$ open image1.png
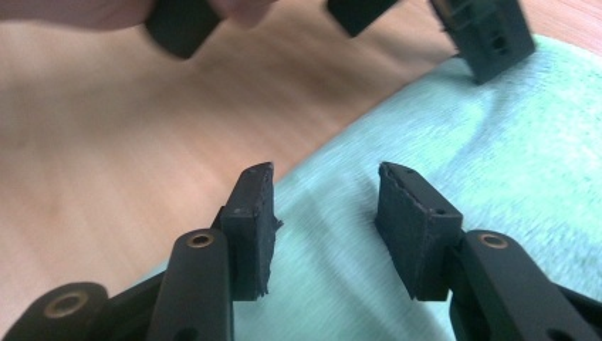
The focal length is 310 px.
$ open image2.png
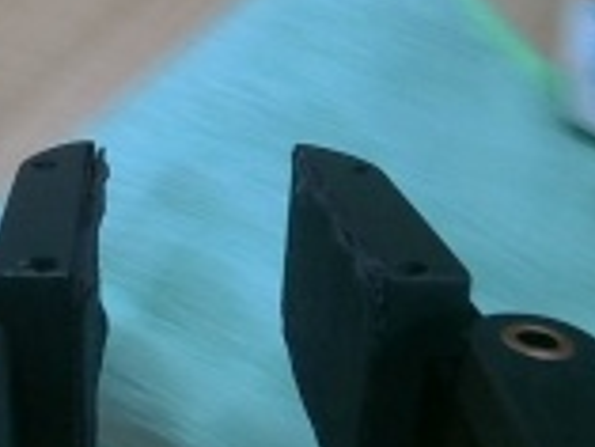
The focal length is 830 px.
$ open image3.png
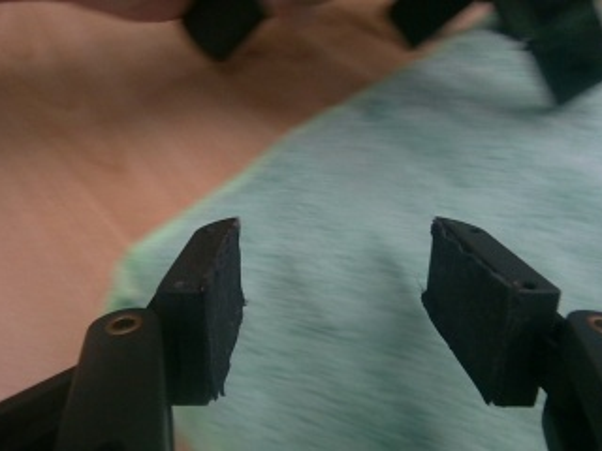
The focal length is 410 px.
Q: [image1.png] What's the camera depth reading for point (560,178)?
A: Somewhere near 11.7 cm.
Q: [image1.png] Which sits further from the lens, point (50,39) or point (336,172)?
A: Point (50,39), I'd say.
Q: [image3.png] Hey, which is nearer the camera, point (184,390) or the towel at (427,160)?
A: Point (184,390) sits closer.
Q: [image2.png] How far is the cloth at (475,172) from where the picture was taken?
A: The camera is 18.7 cm from the cloth at (475,172).
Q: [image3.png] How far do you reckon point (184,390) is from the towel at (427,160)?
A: Straight line: 11.6 cm.
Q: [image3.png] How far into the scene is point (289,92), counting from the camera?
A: Its depth is about 16.7 cm.
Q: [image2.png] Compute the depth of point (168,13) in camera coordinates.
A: I'd estimate 20.1 cm.
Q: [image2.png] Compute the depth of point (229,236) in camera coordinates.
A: It's 15.7 cm away.
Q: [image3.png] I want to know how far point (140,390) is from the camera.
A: I'd say 5.2 cm.
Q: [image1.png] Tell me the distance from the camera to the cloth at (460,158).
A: The depth is 10.4 cm.
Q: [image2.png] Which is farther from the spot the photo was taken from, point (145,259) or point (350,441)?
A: Point (145,259) lies farther out.
